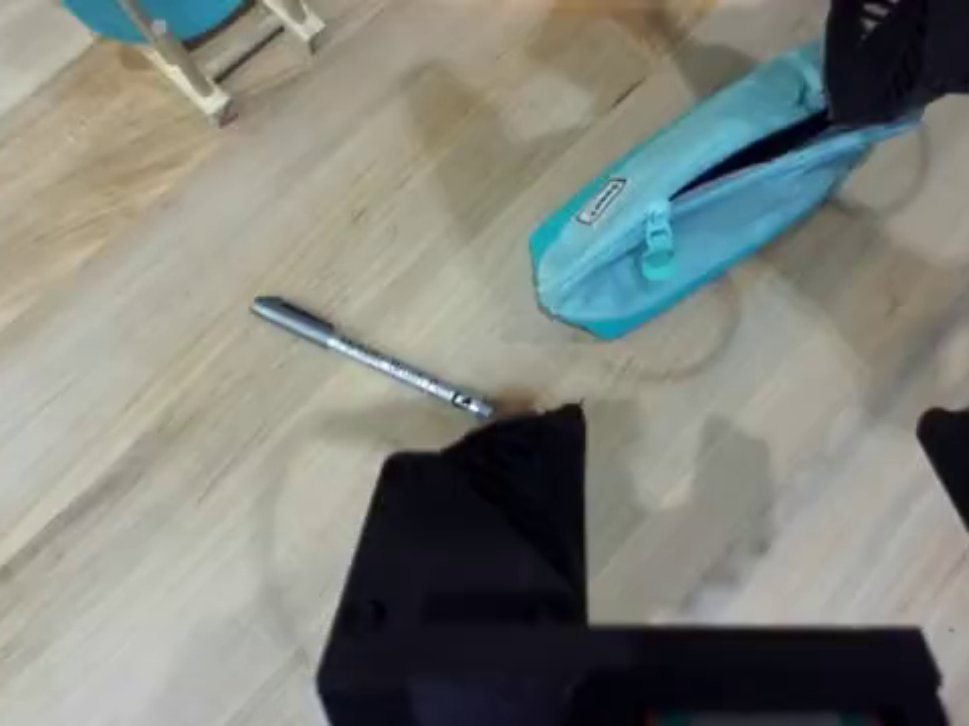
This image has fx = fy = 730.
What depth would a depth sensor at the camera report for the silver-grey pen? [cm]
39.6cm.
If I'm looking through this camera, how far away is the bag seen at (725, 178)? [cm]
35.7cm.
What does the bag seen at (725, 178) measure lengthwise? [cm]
18.0cm.
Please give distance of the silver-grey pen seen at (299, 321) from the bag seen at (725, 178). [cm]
23.5cm.
